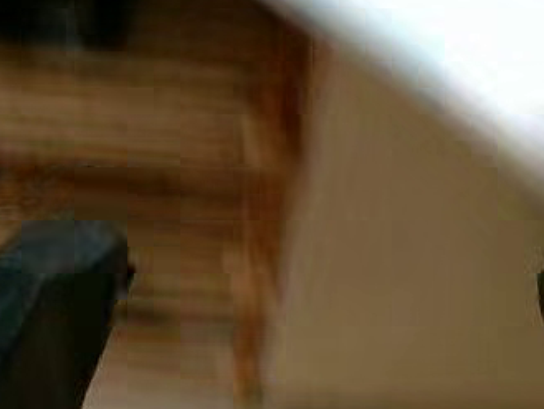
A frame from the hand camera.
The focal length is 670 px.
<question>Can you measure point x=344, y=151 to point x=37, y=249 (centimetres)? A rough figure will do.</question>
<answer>Somewhere around 46 cm.</answer>
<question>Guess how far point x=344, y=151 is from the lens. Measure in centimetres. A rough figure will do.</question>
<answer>53 cm.</answer>
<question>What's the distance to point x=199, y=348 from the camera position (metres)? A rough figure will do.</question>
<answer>It's roughly 0.90 m from the lens.</answer>
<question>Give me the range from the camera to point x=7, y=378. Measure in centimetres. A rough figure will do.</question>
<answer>It's about 6 cm away.</answer>
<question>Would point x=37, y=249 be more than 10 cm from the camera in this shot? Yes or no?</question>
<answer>no</answer>
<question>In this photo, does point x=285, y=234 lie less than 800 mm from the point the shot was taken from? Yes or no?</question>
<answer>yes</answer>
